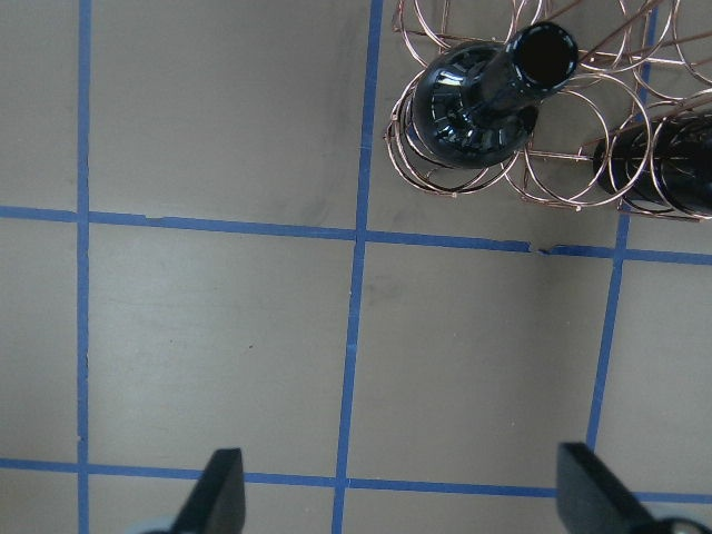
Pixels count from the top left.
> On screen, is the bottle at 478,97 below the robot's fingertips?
No.
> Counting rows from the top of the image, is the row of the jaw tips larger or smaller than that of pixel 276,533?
The row number is smaller for the jaw tips.
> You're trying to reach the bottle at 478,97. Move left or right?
Easy: right.
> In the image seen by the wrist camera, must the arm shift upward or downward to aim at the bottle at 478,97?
Up from the camera's view.
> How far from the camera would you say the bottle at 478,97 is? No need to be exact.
Around 25 cm.
